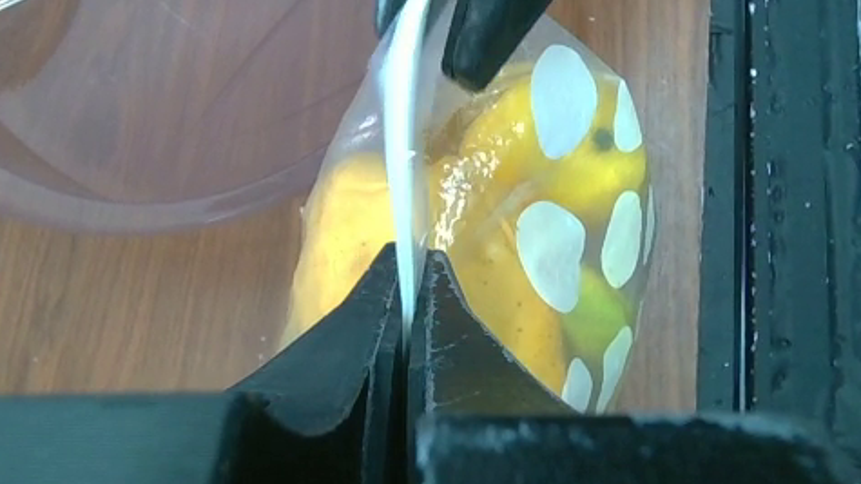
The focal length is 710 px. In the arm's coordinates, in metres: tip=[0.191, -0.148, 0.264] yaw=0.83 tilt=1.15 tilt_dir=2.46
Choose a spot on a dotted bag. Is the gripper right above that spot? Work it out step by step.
Dotted bag: pixel (562, 96)
Spot straight below the gripper: (416, 263)
Error right in the image ≈ 0.033 m
Error up in the image ≈ 0.048 m
Image right, in the arm's axes = (cos(yaw), sin(yaw)) = (cos(0.83), sin(0.83)) = (0.675, 0.738)
Image up, in the arm's axes = (-sin(yaw), cos(yaw)) = (-0.738, 0.675)
Move = error right × image right + error up × image up = 0.033 × (0.675, 0.738) + 0.048 × (-0.738, 0.675) = (-0.013, 0.057) m
Target = tip + move = (0.191, -0.148) + (-0.013, 0.057) = (0.178, -0.091) m
Length of the move = √((-0.013)² + 0.057²) = 0.058 m
Lined up (within 0.02 m)? 0.058 ≥ 0.02, so no
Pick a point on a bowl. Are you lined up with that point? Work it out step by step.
Bowl: pixel (82, 96)
Spot straight below the gripper: (416, 263)
Error right in the image ≈ -0.261 m
Error up in the image ≈ 0.145 m
Image right, in the arm's axes = (cos(yaw), sin(yaw)) = (cos(0.83), sin(0.83)) = (0.675, 0.738)
Image up, in the arm's axes = (-sin(yaw), cos(yaw)) = (-0.738, 0.675)
Move = error right × image right + error up × image up = -0.261 × (0.675, 0.738) + 0.145 × (-0.738, 0.675) = (-0.283, -0.095) m
Target = tip + move = (0.191, -0.148) + (-0.283, -0.095) = (-0.092, -0.243) m
Length of the move = √((-0.283)² + (-0.095)²) = 0.299 m
Lined up (within 0.02 m)? 0.299 ≥ 0.02, so no
